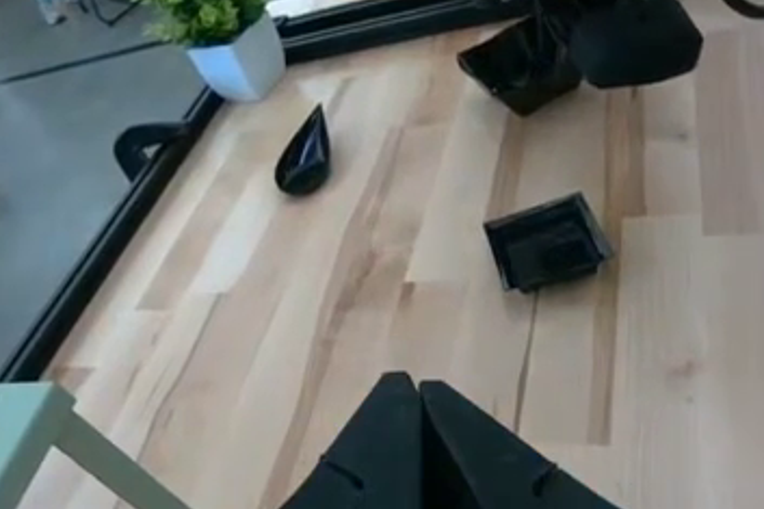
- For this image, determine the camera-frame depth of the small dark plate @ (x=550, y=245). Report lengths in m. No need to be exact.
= 0.41
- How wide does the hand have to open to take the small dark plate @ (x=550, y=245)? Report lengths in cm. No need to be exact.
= 6
